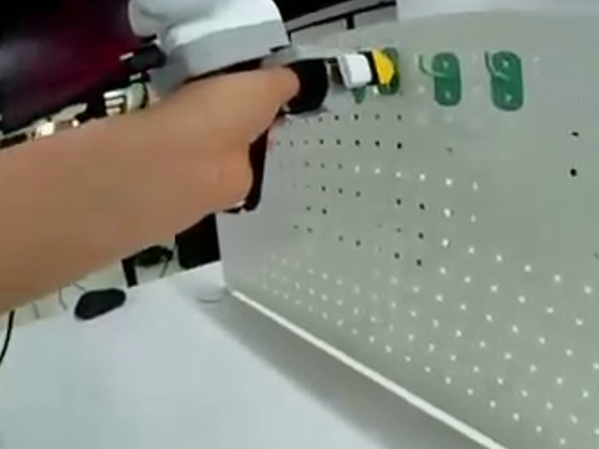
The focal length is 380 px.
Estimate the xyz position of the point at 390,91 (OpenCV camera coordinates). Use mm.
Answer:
(81, -123, 323)

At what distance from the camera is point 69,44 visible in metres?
0.711

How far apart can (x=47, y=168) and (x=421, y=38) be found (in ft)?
0.941

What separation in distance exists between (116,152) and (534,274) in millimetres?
277

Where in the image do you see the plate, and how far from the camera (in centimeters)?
(551, 247), 23.3 centimeters

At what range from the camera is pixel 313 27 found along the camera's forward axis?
13.566 ft

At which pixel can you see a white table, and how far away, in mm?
[262,428], 331 mm

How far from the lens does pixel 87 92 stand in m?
0.734

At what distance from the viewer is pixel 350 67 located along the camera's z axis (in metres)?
0.227

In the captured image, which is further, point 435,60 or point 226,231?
point 226,231

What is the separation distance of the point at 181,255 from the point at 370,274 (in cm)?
278.7

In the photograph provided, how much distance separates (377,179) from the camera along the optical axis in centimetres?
35.7

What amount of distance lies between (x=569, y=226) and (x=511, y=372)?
0.432ft

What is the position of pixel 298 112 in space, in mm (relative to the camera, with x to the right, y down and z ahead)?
(0, -71, 235)

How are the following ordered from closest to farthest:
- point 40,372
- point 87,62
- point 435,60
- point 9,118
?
point 435,60, point 40,372, point 87,62, point 9,118

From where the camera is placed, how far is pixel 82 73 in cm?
71.7

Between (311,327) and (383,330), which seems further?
(311,327)

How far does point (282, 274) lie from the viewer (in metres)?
0.516

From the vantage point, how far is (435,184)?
30.8 cm
